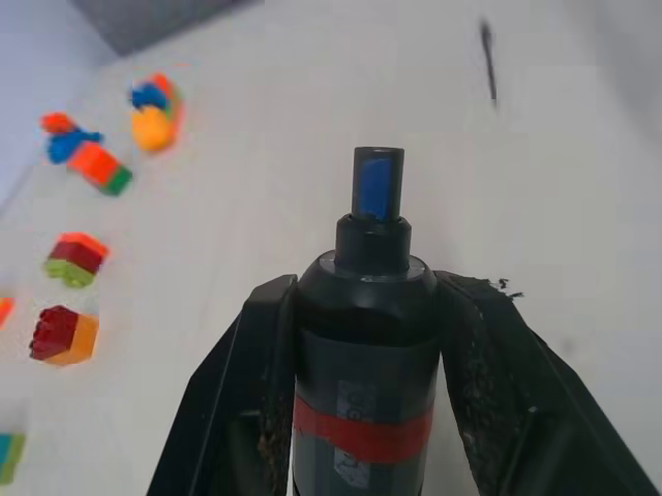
Query: Which is nearer to the camera, would you say: point [63, 286] or the electric screwdriver located at [363, 341]?
1. the electric screwdriver located at [363, 341]
2. point [63, 286]
Result: 1
Query: Which sits further from the lens, point [386, 303] or point [34, 434]?
1. point [386, 303]
2. point [34, 434]
Result: 2
Query: Is point [506, 99] further back in the scene than point [413, 305]?
1. Yes
2. No
Result: 1
Query: From this vantage point, how far off is point [361, 432]?
1. 9 centimetres
2. 5 centimetres
Result: 1
